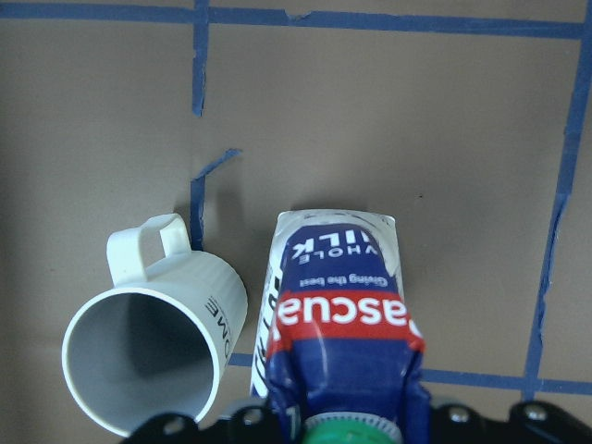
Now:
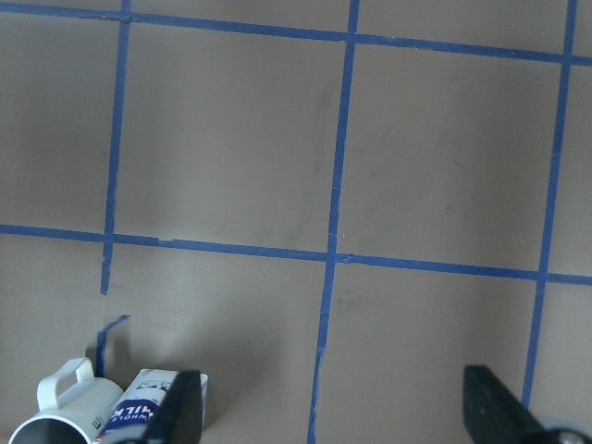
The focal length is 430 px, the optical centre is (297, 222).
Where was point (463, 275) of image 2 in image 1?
out of view
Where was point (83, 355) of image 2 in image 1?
[172, 213]
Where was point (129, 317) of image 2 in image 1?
[239, 152]
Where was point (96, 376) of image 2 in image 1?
[193, 247]
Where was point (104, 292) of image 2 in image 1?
[198, 111]
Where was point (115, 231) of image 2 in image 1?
[211, 3]
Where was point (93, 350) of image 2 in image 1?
[186, 208]
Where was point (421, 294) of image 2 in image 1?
out of view
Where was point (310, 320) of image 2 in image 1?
[546, 148]
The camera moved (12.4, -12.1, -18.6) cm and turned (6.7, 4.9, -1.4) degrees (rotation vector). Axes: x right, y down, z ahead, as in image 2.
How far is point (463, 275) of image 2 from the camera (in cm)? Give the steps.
Same point in image 1: out of view, so can't triangulate
Depth: about 48.1 cm
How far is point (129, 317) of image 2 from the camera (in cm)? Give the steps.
Same point in image 1: (239, 152)
Lens distortion: small
With the camera's turn undone = (239, 152) rotated by (-6.7, -4.9, 1.4) degrees = (203, 200)
Shift in y = 200 - 317 = -117 px
Pixels from centre = 200 - 222 = -22 px
Depth = (focal length * move down - pixels from centre * move ahead) / shift = (430 * (-12.1) - (-22) * (-18.6)) / (-117) = (-5203 - 409.2) / (-117) = -5612.2 / (-117) = 48.0 cm
